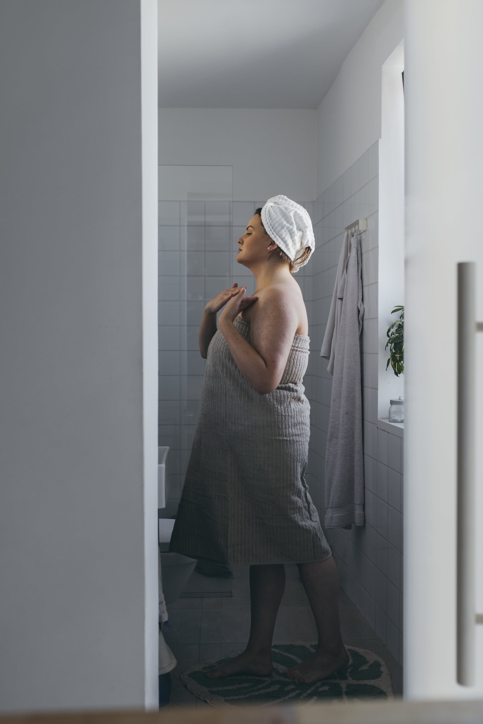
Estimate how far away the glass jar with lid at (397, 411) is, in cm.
199.1
